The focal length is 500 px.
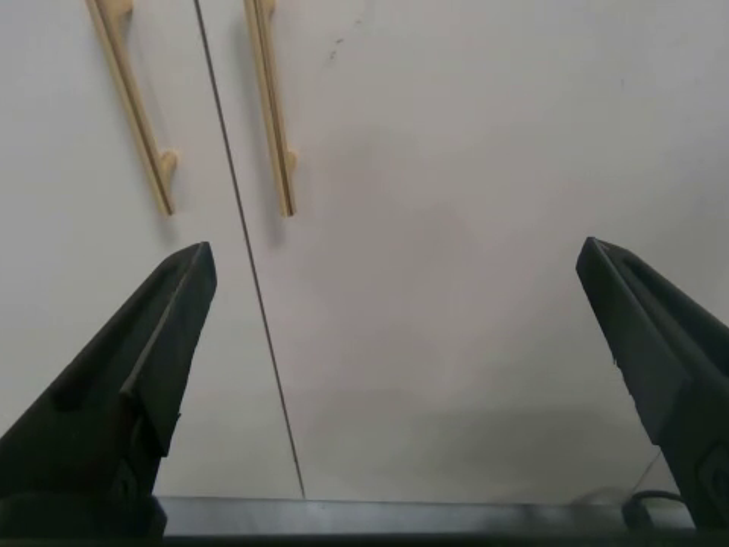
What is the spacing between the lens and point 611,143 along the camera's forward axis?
0.983 ft

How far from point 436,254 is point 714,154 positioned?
0.183m

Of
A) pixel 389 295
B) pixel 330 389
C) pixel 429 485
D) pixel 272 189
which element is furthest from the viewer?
pixel 429 485

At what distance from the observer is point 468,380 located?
455 millimetres

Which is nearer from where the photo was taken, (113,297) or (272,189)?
(272,189)

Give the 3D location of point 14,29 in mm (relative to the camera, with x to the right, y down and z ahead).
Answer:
(-189, -132, 266)

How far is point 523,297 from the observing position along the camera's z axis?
384 millimetres

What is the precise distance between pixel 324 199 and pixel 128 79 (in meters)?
0.133

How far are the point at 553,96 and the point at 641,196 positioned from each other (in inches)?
3.86

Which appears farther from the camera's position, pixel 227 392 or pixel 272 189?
pixel 227 392

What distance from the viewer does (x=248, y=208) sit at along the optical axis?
1.111ft

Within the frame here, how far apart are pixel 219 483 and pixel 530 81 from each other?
0.562m

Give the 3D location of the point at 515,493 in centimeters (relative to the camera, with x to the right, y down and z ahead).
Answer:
(18.3, 26.7, 59.5)

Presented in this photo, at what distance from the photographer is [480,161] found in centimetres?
31.0

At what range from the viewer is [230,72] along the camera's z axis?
0.910 feet

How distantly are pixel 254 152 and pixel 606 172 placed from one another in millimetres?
222

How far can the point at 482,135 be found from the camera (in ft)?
0.980

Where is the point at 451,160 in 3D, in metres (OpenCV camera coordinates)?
(0.054, -0.070, 0.310)

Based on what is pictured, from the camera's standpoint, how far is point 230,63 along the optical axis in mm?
274

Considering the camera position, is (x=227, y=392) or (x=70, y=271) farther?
(x=227, y=392)

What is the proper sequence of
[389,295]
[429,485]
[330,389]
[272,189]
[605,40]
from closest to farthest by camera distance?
[605,40]
[272,189]
[389,295]
[330,389]
[429,485]

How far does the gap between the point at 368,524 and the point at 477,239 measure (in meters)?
0.534

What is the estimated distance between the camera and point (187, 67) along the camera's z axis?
0.908 ft
